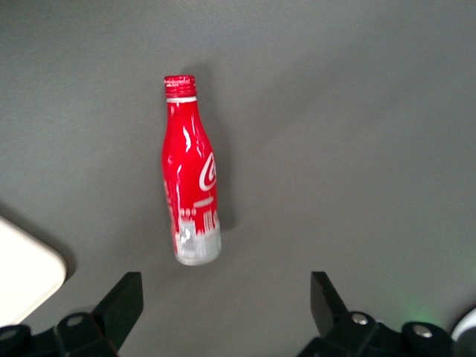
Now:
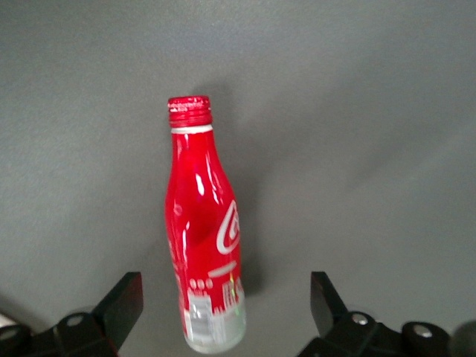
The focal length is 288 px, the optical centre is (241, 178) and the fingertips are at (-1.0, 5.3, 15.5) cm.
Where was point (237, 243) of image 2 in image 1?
[214, 184]
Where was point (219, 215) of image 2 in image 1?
[201, 162]
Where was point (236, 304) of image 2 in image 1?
[213, 230]
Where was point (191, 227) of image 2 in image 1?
[181, 171]
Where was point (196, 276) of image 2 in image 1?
[184, 206]
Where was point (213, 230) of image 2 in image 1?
[197, 173]
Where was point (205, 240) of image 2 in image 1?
[191, 180]
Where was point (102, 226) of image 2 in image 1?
[112, 172]
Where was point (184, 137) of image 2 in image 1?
[176, 105]
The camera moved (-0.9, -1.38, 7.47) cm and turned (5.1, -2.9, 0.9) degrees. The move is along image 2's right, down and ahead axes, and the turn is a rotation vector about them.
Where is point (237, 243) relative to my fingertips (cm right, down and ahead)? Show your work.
Same point in image 1: (214, 184)
Lens distortion: small
With the camera's turn undone = (214, 184) rotated by (-5.1, 2.9, -0.9) degrees = (229, 210)
Disparity in y = 210 - 243 = -33 px
Pixels from centre = 210 - 178 = 32 px
Depth = (focal length · move down - pixels from centre · move ahead) / disparity = (288 · (-1.38) - 32 · 7.47) / (-33) = (-397.44 - 239.04) / (-33) = -636.48 / (-33) = 19.3 cm
Right of the camera = (x - centre x) · depth / focal length = (237 - 241) · 19.3 / 288 = -0.3 cm
Down from the camera = (y - centre y) · depth / focal length = (243 - 178) · 19.3 / 288 = 4.4 cm
From the fingertips = (right, down, depth) - fingertips = (-0.3, 4.4, 19.3) - (-1.0, 5.3, 15.5) = (0.7, -0.9, 3.8) cm
Between the fingers? no
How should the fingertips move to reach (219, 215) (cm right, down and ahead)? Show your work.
Same point in image 1: (201, 162)
Lens distortion: small
With the camera's turn undone = (201, 162) rotated by (-5.1, 2.9, -0.9) degrees = (216, 188)
Disparity in y = 188 - 215 = -27 px
Pixels from centre = 188 - 178 = 10 px
Depth = (focal length · move down - pixels from centre · move ahead) / disparity = (288 · (-1.38) - 10 · 7.47) / (-27) = (-397.44 - 74.7) / (-27) = -472.14 / (-27) = 17.5 cm
Right of the camera = (x - centre x) · depth / focal length = (219 - 241) · 17.5 / 288 = -1.3 cm
Down from the camera = (y - centre y) · depth / focal length = (215 - 178) · 17.5 / 288 = 2.2 cm
From the fingertips = (right, down, depth) - fingertips = (-1.3, 2.2, 17.5) - (-1.0, 5.3, 15.5) = (-0.3, -3.1, 2.0) cm
Between the fingers? no
